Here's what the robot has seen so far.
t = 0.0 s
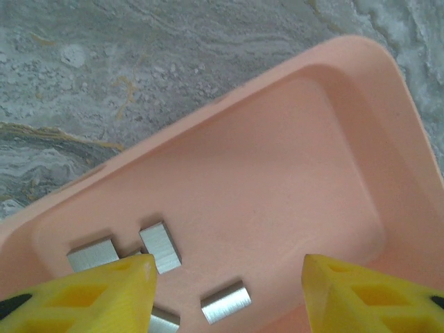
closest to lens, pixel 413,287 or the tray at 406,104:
pixel 413,287
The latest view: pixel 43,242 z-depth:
5.2 inches
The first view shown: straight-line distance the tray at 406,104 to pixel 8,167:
6.8 inches
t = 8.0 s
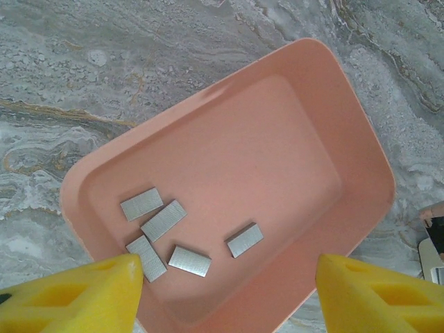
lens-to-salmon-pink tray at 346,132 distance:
7.9 inches
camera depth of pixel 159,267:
6.6 inches
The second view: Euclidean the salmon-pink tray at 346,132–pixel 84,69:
7.1 inches
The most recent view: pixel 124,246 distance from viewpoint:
6.3 inches
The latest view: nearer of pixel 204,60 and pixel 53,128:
pixel 53,128
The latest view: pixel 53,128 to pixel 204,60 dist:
4.1 inches
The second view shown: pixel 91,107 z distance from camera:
6.4 inches
